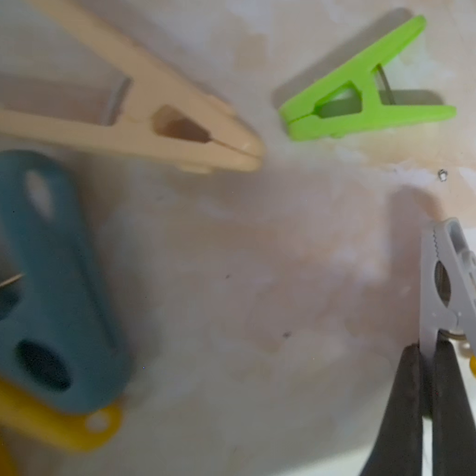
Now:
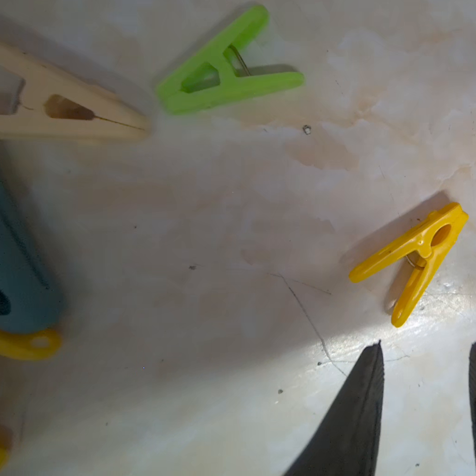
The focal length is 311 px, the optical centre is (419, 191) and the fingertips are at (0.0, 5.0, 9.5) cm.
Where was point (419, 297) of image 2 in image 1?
out of view
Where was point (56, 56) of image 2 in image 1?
[167, 50]
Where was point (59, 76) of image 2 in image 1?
[174, 81]
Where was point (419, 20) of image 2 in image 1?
out of view
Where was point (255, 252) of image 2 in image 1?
[361, 322]
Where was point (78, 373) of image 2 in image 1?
[133, 460]
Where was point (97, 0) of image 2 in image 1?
out of view
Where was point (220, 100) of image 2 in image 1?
[351, 129]
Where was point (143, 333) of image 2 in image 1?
[217, 414]
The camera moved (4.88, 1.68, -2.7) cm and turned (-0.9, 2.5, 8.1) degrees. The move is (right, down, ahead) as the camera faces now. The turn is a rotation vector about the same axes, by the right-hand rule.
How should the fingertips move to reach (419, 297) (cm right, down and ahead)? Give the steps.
Match in image 1: out of view, so can't triangulate
Depth ≈ 13.6 cm
Right of the camera ≈ 0.0 cm
Down from the camera ≈ 4.3 cm
From the fingertips = (right, down, depth) - fingertips = (0.0, 4.3, 13.6) - (0.0, 5.0, 9.5) = (0.0, -0.7, 4.1) cm
Is that point where the fingertips would close? no
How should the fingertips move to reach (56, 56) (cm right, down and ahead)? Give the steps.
Match in image 1: (167, 50)
Lens distortion: small
Without the rotation = (167, 50) rotated by (0.9, -2.5, -8.1) degrees = (123, 78)
Shift in x = 123 - 56 = 67 px
Pixels from centre = 123 - 419 = -296 px
Depth = (focal length × move right - pixels from centre × move ahead) / shift = (311 × 4.88 - (-296) × (-2.7)) / 67 = (1517.68 - 799.2) / 67 = 718.48 / 67 = 10.7 cm
Right of the camera ≈ -12.6 cm
Down from the camera ≈ -4.4 cm
From the fingertips = (right, down, depth) - fingertips = (-12.6, -4.4, 10.7) - (0.0, 5.0, 9.5) = (-12.6, -9.4, 1.2) cm
Is that point where the fingertips would close? no
